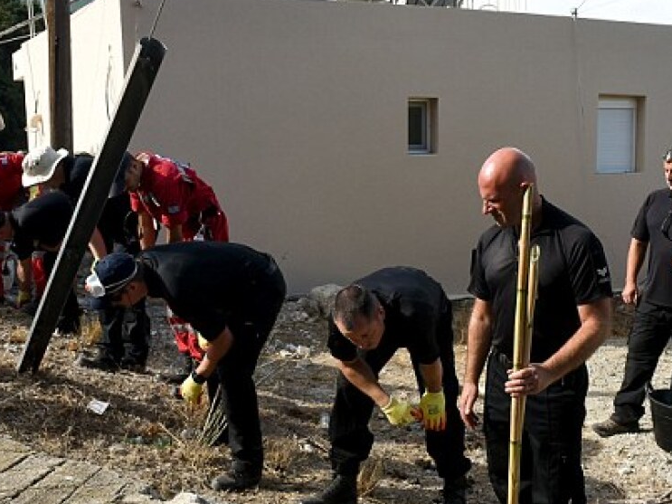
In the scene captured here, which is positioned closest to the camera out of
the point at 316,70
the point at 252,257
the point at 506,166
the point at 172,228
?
the point at 506,166

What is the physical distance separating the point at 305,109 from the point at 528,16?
3.25 m

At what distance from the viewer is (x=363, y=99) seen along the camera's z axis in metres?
9.77

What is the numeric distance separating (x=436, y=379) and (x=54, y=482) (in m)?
1.66

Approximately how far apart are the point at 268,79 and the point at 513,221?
6.44 m

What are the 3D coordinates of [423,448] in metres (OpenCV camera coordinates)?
(0.54, 1.21, 5.24)

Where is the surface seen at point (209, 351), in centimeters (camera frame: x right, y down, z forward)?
(-59, 46, 394)

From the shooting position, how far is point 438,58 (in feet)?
33.2

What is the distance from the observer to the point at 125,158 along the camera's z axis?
5.36 metres

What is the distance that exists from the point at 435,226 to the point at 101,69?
14.1 feet

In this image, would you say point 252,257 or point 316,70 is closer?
point 252,257

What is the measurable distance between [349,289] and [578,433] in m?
1.07

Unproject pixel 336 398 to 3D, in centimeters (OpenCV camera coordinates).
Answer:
(0, 70, 409)

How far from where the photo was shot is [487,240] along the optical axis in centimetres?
359

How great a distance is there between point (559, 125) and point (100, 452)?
27.1 feet

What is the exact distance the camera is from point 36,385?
4853 millimetres

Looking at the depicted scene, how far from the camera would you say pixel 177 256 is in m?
4.00

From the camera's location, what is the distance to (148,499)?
2.76 m

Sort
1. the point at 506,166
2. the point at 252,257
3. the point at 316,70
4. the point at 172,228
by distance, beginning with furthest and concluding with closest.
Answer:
the point at 316,70 > the point at 172,228 > the point at 252,257 > the point at 506,166

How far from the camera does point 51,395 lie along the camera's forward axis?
4.74 meters

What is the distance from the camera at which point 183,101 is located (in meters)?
8.89

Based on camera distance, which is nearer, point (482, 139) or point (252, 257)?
point (252, 257)

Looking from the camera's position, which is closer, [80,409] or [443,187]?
[80,409]
